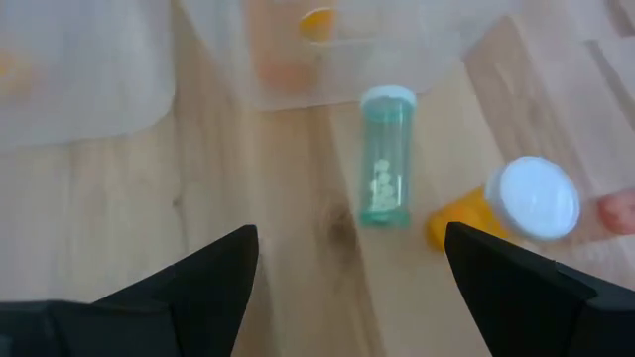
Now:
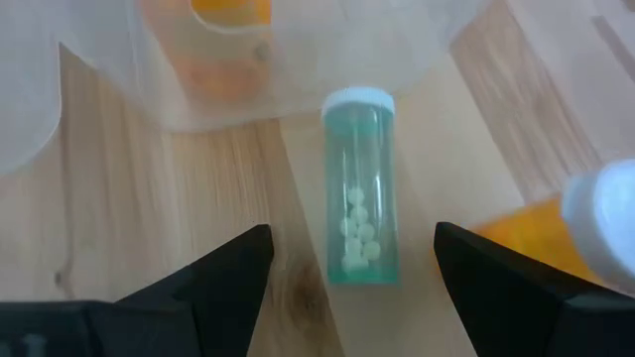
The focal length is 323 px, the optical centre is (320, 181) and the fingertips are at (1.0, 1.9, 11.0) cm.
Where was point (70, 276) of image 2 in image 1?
[183, 203]
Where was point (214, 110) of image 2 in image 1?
[281, 96]
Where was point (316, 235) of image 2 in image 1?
[351, 191]
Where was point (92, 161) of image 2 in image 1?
[196, 127]
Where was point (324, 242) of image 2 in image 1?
[357, 196]
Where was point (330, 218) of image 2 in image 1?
[363, 180]
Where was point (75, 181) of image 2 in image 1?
[184, 141]
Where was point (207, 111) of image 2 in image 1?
[276, 96]
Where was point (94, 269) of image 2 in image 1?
[198, 200]
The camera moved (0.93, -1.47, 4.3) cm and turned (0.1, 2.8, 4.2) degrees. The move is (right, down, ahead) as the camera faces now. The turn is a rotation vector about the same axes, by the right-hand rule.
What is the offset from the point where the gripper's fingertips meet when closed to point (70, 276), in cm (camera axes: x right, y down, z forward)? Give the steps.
In image 1: (183, 203)
Lens distortion: small
Corrected for the turn = (183, 203) rotated by (-0.1, -2.8, -4.2) degrees = (166, 215)
Disparity in x = 166 - 70 = 96 px
Pixels from centre = 166 - 320 = -154 px
Depth = (focal length · move right - pixels from centre · move ahead) / disparity = (323 · 0.93 - (-154) · 4.3) / 96 = (300.39 - (-662.2)) / 96 = 962.59 / 96 = 10.0 cm
Right of the camera ≈ -7.9 cm
Down from the camera ≈ 3.0 cm
Offset = (right, down, depth) - fingertips = (-7.9, 3.0, 10.0) - (1.0, 1.9, 11.0) = (-8.9, 1.1, -1.0) cm
Between the fingers? no
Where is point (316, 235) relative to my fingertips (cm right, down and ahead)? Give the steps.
In image 1: (351, 191)
Lens distortion: small
Corrected for the turn = (351, 191) rotated by (-0.1, -2.8, -4.2) degrees = (336, 190)
Disparity in y = 190 - 235 = -45 px
Pixels from centre = 190 - 181 = 9 px
Depth = (focal length · move down - pixels from centre · move ahead) / disparity = (323 · (-1.47) - 9 · 4.3) / (-45) = (-474.81 - 38.7) / (-45) = -513.51 / (-45) = 11.4 cm
Right of the camera = (x - centre x) · depth / focal length = (316 - 320) · 11.4 / 323 = -0.1 cm
Down from the camera = (y - centre y) · depth / focal length = (235 - 181) · 11.4 / 323 = 1.9 cm
Offset = (right, down, depth) - fingertips = (-0.1, 1.9, 11.4) - (1.0, 1.9, 11.0) = (-1.1, 0.0, 0.4) cm
Between the fingers? yes
